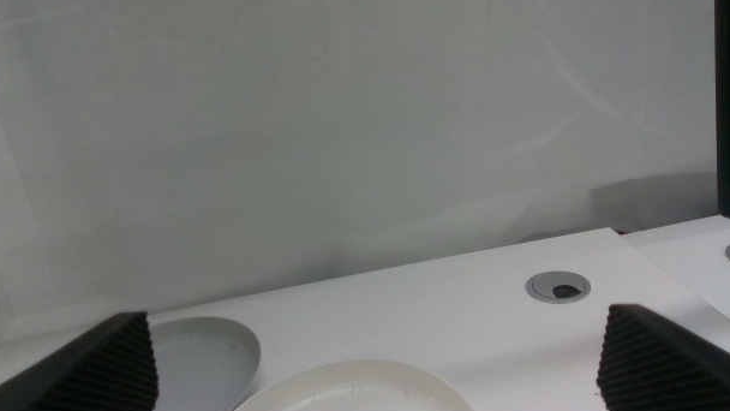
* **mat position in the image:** not visible
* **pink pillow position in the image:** not in frame
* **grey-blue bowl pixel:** (197, 349)
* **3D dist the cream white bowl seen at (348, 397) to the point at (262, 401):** 2.6 inches
